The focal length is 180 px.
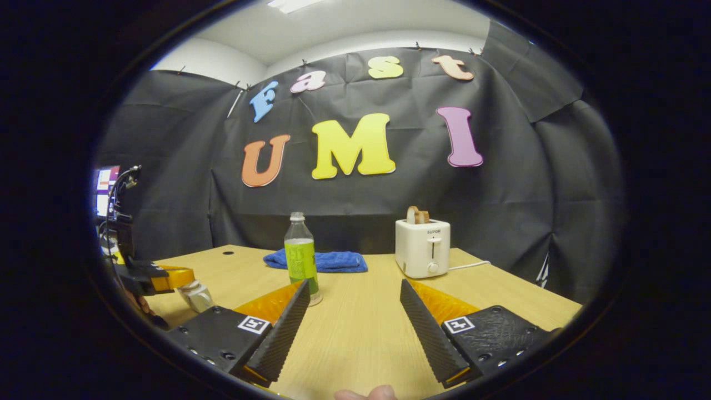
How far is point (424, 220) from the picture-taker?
1.606 ft

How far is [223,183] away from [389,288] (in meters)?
1.137

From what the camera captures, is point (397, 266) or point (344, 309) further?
point (397, 266)

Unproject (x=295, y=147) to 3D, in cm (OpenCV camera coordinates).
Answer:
(-30.5, -32.1, 80.0)

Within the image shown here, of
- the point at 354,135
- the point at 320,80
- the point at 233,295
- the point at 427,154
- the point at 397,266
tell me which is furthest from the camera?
the point at 320,80

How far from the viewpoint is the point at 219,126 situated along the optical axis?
0.939 metres

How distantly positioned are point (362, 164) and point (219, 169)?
1.001m

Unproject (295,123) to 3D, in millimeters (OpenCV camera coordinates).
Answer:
(-333, -500, 825)

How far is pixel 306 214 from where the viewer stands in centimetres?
74.8

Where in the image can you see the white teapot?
[195, 298]

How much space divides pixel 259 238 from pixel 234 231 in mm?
224

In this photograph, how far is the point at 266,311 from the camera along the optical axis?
0.082 metres

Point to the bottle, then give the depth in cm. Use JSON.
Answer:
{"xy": [301, 255], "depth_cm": 32.6}

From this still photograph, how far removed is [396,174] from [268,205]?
2.044 ft

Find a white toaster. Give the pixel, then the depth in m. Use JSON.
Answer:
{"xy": [422, 247], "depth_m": 0.414}

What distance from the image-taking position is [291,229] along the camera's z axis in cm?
34.4

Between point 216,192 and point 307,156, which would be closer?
point 307,156

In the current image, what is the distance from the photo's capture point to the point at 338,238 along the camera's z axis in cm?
72.2

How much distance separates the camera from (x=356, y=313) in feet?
0.961

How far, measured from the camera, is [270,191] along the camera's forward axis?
0.801m
